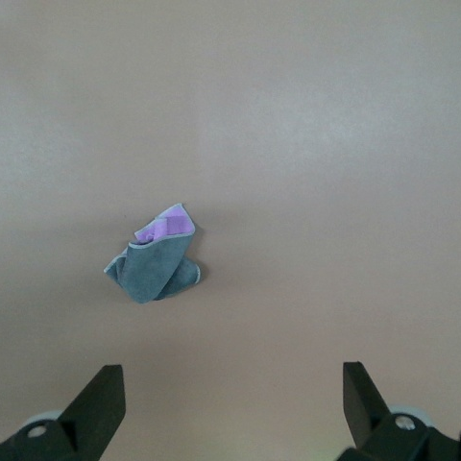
[request] Do you know how wide the towel is?
[reply] 4.9 in
[request] Please report the distance between the lens and the towel.
[reply] 22.2 in
